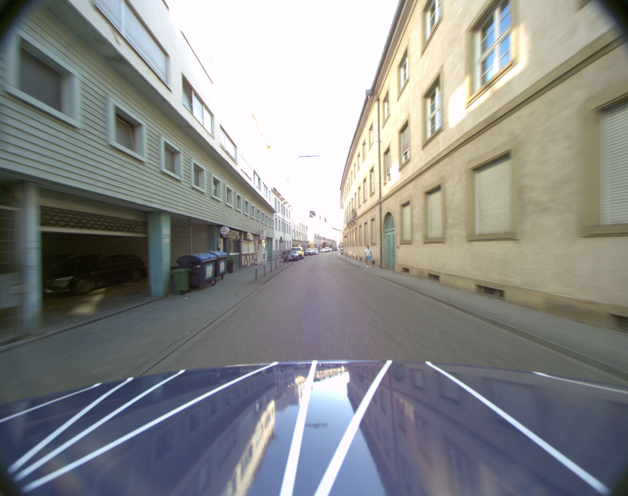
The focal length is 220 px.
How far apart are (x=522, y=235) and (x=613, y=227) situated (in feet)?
4.66

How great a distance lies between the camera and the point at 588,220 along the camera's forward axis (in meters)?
3.92

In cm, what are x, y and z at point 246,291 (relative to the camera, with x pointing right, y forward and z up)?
(-281, 900, -168)

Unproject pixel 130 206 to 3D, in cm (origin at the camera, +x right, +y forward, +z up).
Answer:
(-518, 618, 122)

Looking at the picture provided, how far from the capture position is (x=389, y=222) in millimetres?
14908

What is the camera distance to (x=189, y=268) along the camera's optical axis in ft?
27.8

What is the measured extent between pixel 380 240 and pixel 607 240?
12.8 m

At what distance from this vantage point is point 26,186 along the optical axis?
401cm

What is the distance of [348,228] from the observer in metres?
35.9

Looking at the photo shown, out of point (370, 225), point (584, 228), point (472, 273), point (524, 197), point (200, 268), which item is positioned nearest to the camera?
point (584, 228)

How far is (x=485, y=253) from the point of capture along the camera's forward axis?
624cm

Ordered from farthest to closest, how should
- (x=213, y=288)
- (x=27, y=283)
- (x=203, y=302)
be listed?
(x=213, y=288)
(x=203, y=302)
(x=27, y=283)

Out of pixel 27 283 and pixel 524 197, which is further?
pixel 524 197

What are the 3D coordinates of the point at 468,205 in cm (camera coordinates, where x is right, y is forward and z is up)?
(474, 683, 140)

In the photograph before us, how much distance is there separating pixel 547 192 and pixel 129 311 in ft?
35.9

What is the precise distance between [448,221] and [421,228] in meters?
2.12

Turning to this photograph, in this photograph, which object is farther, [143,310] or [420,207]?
[420,207]

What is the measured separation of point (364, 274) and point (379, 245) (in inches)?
142

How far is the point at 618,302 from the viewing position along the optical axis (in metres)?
3.58

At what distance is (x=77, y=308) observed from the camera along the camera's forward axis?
697cm

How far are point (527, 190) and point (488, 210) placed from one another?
1.32 metres

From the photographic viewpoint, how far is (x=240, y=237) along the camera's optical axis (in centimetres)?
1671
